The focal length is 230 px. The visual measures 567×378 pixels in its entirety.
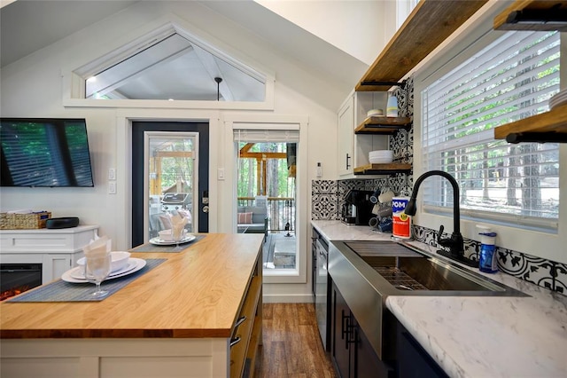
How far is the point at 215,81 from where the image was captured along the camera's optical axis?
287cm

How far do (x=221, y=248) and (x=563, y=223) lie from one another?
4.96 feet

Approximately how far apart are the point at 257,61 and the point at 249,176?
1.39 metres

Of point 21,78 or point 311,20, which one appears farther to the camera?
point 21,78

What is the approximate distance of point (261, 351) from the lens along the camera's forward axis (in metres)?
1.78

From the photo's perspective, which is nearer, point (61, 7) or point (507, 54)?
point (507, 54)

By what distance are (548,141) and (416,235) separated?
1.11m

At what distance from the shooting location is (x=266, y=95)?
2635 mm

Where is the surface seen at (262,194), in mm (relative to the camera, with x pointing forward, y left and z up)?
(3619, 330, -91)

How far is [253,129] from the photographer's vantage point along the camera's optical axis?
263 centimetres

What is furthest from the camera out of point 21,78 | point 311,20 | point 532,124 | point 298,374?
point 21,78

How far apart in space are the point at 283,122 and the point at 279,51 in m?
0.82

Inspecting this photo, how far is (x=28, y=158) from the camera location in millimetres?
2396

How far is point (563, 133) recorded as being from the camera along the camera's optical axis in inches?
25.5

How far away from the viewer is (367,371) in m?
0.93

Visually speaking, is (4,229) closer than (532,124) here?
No

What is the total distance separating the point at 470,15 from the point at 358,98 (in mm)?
869

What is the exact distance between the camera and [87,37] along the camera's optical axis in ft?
8.49

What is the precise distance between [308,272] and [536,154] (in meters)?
2.16

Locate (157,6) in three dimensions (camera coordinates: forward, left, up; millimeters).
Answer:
(2604, 1441, 2077)

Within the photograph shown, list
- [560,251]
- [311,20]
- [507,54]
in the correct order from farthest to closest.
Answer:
1. [311,20]
2. [507,54]
3. [560,251]

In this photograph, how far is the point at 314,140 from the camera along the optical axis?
264cm

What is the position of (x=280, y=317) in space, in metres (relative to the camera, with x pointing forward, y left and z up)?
(2.29, 0.03, -1.29)
